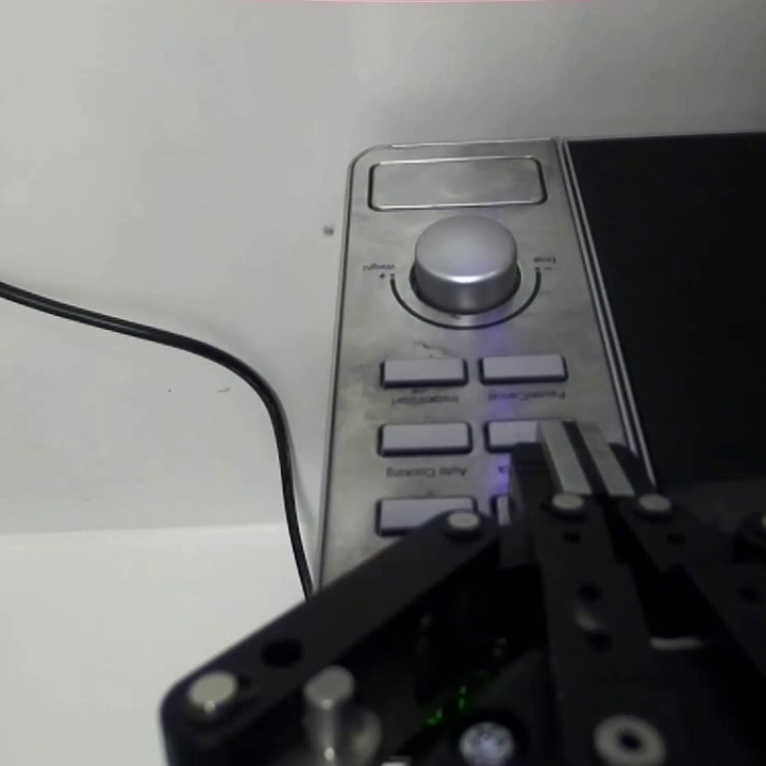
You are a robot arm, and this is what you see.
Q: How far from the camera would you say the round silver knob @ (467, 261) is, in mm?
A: approximately 210 millimeters
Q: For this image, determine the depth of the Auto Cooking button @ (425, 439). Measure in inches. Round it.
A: approximately 7 inches
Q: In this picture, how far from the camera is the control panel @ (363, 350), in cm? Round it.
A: approximately 20 centimeters
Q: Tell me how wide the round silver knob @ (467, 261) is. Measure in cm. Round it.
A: approximately 3 centimeters
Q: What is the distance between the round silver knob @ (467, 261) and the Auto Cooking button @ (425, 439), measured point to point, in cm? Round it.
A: approximately 6 centimeters
